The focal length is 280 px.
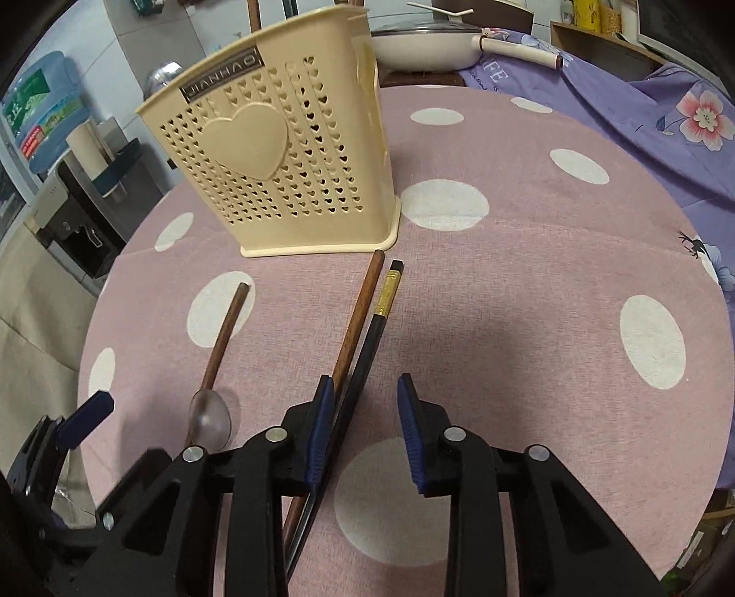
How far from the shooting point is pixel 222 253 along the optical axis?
0.771 feet

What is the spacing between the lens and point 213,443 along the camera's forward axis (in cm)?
13.4

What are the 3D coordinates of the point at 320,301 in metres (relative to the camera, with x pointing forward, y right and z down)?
(0.180, -0.030, -0.005)

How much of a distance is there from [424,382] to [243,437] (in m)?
0.108

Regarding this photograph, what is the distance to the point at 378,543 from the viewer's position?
100mm

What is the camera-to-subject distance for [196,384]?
6.57 inches

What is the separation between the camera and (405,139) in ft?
0.907

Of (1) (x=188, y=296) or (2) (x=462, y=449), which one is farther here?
(1) (x=188, y=296)

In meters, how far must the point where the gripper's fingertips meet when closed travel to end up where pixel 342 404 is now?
0.021

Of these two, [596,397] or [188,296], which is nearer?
[596,397]

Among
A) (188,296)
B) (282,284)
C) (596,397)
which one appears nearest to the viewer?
(596,397)

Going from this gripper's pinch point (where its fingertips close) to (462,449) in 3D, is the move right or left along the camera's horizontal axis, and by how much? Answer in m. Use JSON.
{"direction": "right", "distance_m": 0.025}

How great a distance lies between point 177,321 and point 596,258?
337 mm

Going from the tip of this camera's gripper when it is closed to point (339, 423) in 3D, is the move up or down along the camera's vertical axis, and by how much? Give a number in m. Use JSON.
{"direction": "down", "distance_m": 0.021}

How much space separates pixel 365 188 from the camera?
0.150m

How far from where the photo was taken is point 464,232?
18.6 cm

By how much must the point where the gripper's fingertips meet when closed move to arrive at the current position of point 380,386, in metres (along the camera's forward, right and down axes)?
(0.014, 0.006, 0.004)

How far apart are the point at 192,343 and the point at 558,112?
561mm

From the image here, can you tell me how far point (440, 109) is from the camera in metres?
0.317

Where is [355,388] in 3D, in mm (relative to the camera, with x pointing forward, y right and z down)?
(142, -6, 41)

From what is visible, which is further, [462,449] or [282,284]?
[282,284]

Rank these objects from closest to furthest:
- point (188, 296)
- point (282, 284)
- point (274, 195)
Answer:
point (274, 195) < point (282, 284) < point (188, 296)

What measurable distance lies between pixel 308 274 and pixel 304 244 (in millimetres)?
25

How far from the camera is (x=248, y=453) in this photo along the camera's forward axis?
0.219ft

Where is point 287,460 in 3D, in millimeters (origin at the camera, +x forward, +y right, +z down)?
(71, -23, 44)

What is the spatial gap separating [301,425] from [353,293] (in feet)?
0.341

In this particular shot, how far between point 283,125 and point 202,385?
165 mm
